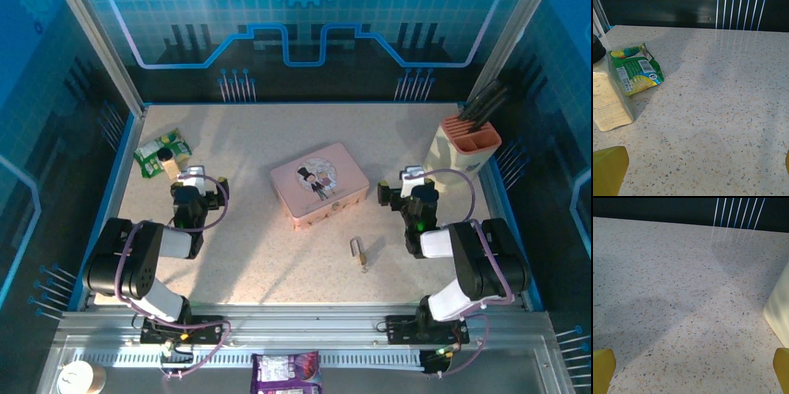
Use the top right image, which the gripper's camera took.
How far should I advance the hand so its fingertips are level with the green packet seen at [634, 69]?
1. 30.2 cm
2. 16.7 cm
2
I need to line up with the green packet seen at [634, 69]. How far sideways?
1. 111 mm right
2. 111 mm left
2
